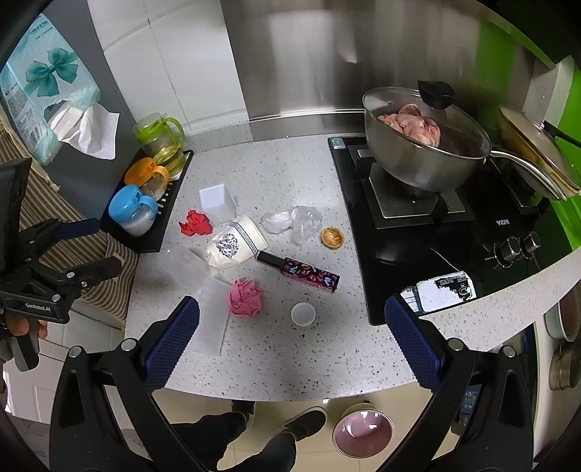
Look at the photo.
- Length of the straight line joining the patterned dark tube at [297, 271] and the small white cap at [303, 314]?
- 60 mm or so.
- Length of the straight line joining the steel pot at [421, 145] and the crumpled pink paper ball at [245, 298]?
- 297 mm or so.
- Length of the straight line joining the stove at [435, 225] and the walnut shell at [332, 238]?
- 189 mm or so.
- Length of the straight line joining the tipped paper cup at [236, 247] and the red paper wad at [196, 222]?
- 90 mm or so.
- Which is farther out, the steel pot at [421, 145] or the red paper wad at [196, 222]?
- That would be the red paper wad.
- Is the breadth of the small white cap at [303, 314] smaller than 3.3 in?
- Yes.
